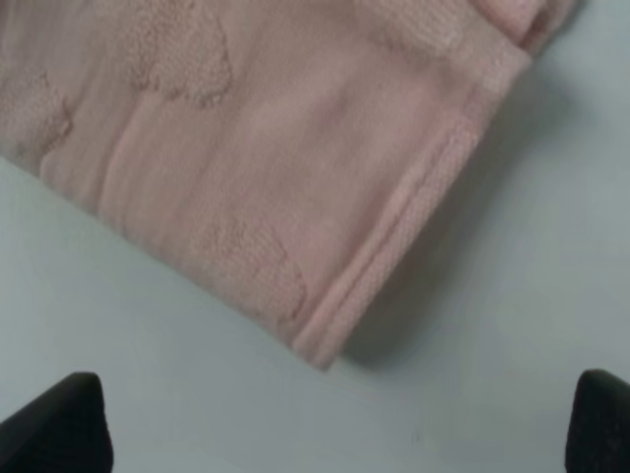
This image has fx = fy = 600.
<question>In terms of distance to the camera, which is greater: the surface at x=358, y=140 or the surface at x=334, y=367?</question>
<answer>The surface at x=334, y=367.</answer>
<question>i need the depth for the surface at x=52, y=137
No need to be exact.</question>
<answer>Roughly 19 cm.</answer>
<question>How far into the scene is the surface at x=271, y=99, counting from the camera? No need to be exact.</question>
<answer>Roughly 17 cm.</answer>
